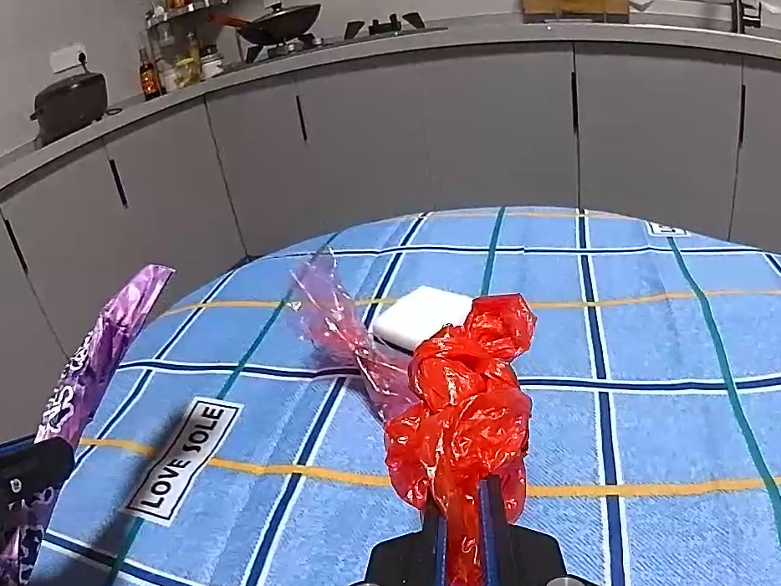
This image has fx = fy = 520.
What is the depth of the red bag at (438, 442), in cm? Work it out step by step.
Physical size: about 4.0 cm
Endpoints: (385, 439), (526, 449)
Size in the image = sqrt((526 - 385)^2 + (449 - 439)^2) = 141 px
Depth = focal length * physical size / size in the image = 520 * 4.0 / 141 = 14.8 cm
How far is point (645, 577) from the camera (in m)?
0.190
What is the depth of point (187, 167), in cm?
150.6
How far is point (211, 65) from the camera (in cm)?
154.2
